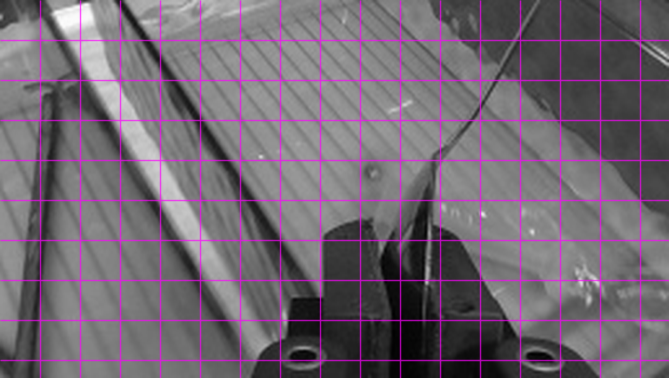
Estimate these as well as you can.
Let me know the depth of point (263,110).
26.8 cm
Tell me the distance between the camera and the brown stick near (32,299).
19.2 cm
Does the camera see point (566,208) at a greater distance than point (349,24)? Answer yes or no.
no
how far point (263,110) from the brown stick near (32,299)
12.9 cm
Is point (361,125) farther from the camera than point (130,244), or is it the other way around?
point (361,125)
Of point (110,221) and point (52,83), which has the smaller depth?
point (110,221)
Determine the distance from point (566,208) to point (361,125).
9.9 cm
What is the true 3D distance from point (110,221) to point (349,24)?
16.8 cm
